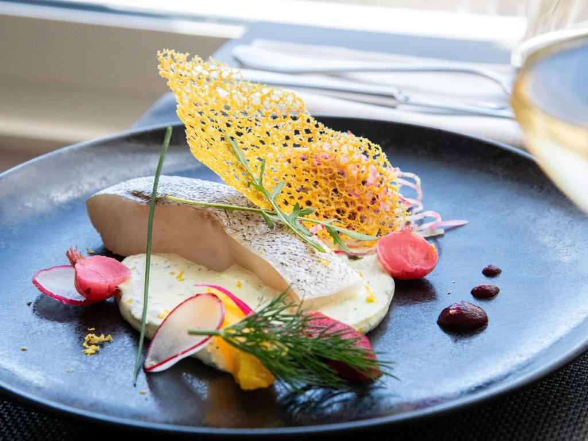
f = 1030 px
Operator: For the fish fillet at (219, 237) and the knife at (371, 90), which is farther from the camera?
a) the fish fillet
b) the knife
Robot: b)
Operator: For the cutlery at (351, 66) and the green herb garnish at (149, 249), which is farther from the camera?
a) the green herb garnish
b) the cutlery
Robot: b)
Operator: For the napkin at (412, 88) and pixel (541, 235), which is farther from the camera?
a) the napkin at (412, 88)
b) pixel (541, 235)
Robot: a)
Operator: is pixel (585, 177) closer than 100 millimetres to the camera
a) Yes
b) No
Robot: b)
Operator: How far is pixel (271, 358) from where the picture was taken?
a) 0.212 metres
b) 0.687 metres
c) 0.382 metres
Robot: c)
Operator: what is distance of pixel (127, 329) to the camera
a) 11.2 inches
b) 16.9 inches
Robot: b)
